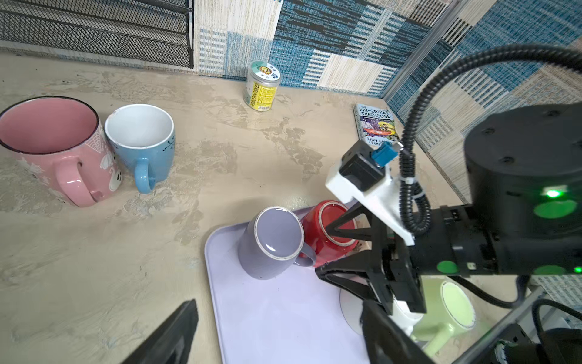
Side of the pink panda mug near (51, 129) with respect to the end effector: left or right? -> left
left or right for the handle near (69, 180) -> left
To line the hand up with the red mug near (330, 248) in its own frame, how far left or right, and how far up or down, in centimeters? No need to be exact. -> right: 8 cm and down: 14 cm
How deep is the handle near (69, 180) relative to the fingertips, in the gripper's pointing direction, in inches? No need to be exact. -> approximately 5 in
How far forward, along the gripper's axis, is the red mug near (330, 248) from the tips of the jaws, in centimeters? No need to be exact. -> approximately 16 cm
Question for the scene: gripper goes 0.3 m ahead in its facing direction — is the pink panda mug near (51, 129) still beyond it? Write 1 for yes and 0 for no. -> 0
